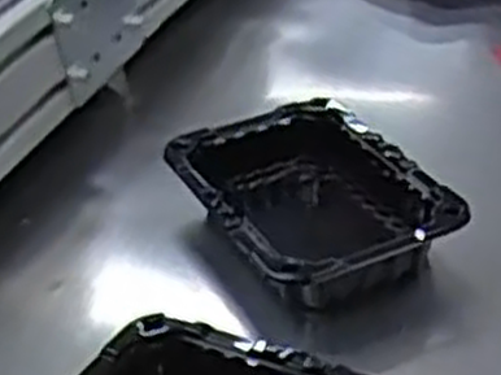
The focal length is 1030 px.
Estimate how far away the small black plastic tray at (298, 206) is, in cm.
63.9
